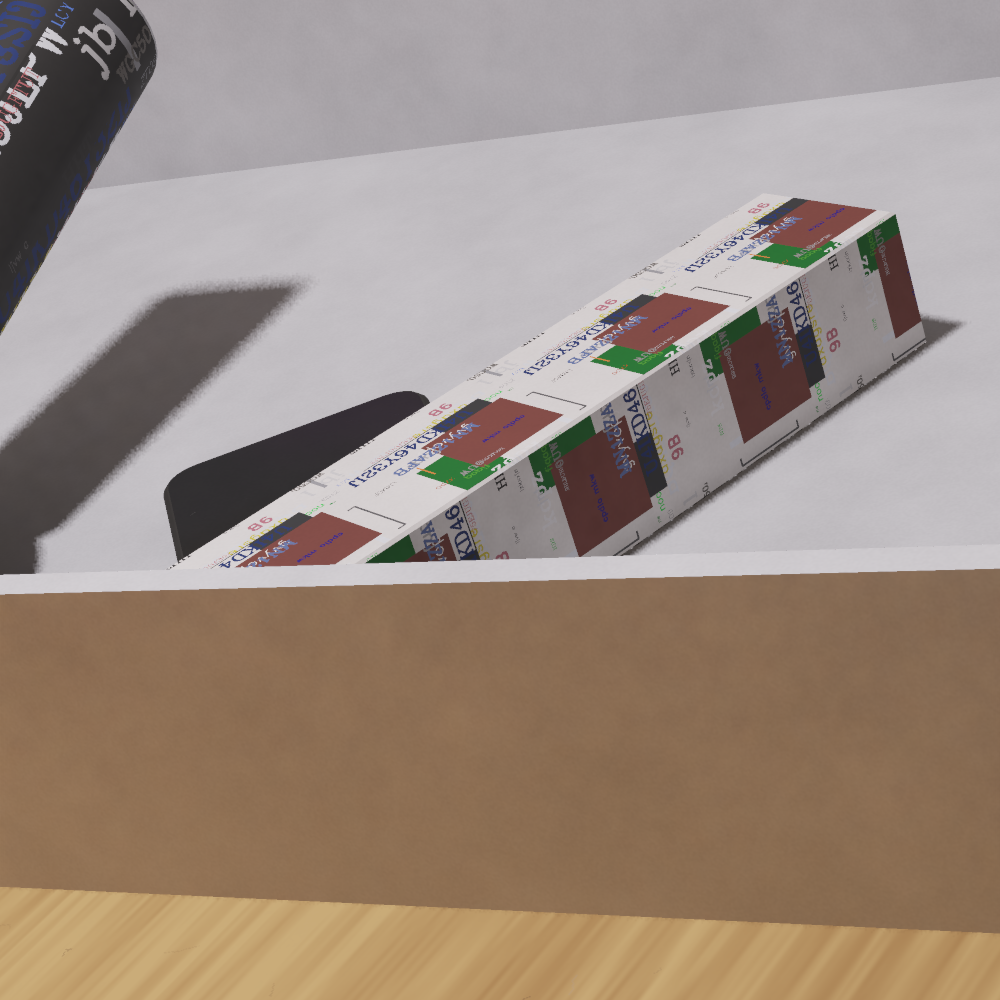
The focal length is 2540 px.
For the box at 617,404 and pixel 297,306, whose distance to the camera is larger?
pixel 297,306
How much farther off is pixel 136,118 than pixel 521,544? Report lengths in cm.
36.0 cm
Work out how far pixel 95,118 is from the camera's viewpoint. Report lengths in cm.
70.6 cm
